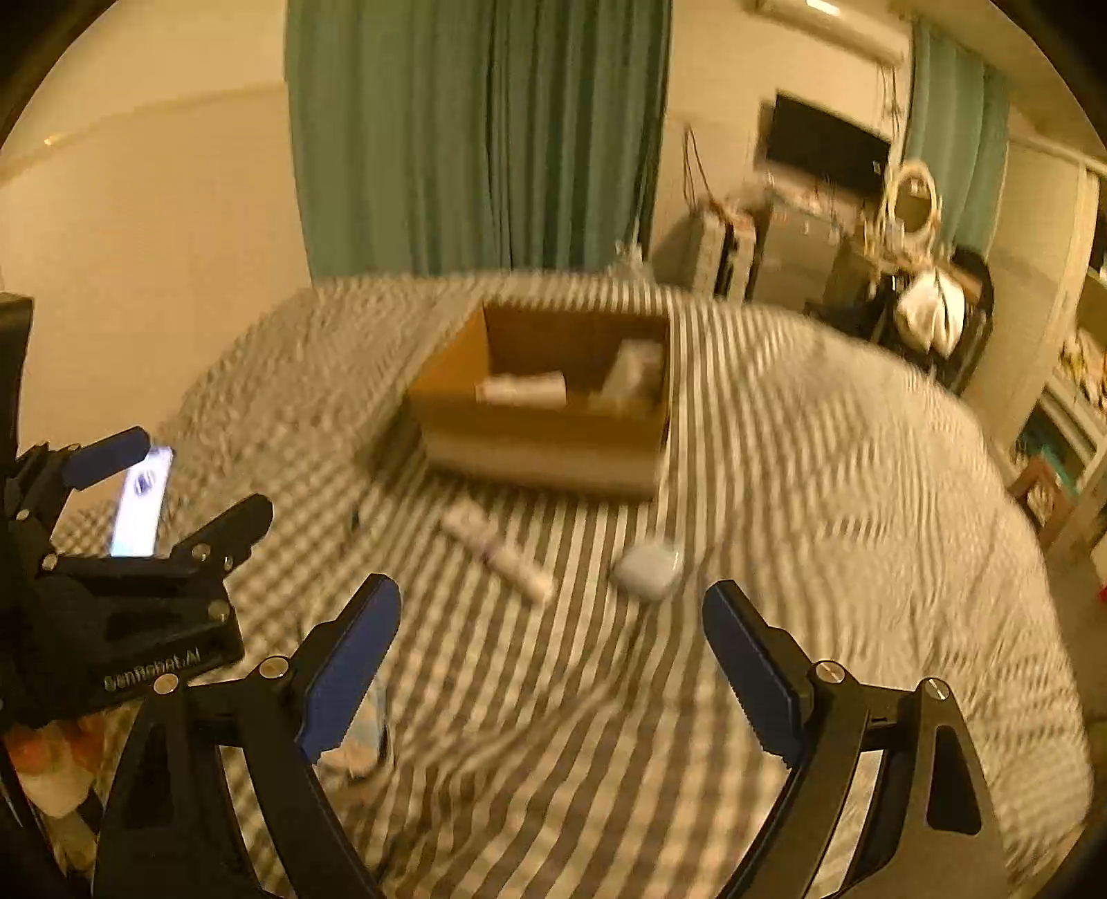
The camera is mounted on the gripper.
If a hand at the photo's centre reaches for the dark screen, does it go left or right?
right

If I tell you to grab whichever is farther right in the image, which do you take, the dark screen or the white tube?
the dark screen

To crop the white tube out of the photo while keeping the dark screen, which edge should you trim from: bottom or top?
bottom

